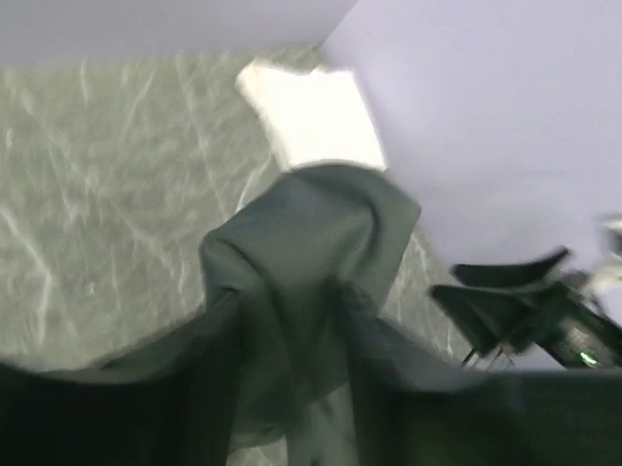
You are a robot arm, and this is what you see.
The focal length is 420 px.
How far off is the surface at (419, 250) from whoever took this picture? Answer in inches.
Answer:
33
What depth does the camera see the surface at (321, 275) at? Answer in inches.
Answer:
6
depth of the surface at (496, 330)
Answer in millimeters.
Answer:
372
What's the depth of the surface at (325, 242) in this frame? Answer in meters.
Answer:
0.16
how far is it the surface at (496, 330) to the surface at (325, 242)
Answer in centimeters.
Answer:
28
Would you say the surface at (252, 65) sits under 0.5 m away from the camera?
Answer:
no
